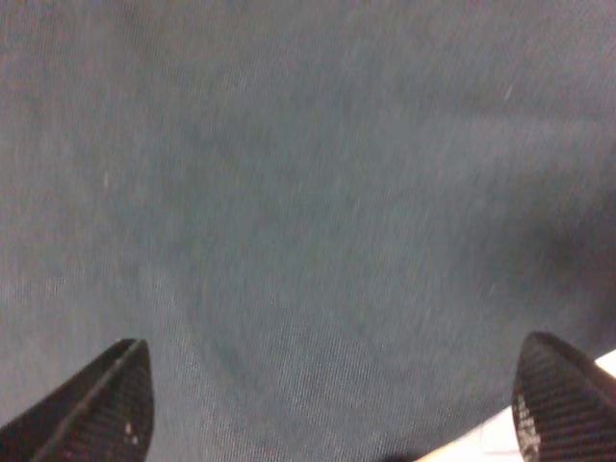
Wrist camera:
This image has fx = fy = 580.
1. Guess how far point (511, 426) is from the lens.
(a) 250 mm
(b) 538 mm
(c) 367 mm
c
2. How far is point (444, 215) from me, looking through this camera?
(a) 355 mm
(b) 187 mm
a
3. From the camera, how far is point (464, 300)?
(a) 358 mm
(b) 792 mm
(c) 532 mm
a
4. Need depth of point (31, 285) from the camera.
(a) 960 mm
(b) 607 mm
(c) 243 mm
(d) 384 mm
d
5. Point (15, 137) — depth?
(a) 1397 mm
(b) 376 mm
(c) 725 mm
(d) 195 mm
b
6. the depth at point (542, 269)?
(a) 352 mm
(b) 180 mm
a
